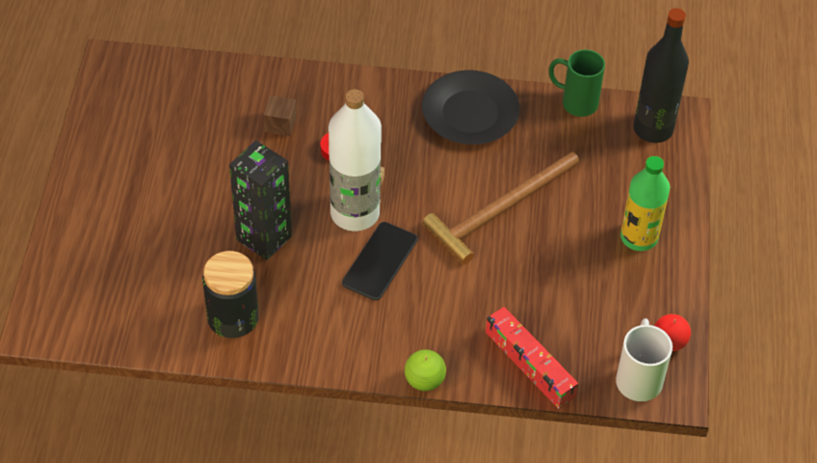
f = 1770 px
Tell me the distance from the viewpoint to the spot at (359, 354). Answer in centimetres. 297 centimetres.
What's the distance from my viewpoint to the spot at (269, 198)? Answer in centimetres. 296 centimetres.
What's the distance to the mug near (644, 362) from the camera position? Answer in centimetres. 297 centimetres.
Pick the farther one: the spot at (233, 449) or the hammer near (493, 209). The spot at (233, 449).
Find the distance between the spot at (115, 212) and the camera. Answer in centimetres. 314 centimetres.
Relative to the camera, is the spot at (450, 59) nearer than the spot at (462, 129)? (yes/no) No.
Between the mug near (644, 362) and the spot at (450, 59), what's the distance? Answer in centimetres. 170 centimetres.
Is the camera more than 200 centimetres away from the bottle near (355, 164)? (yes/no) Yes.
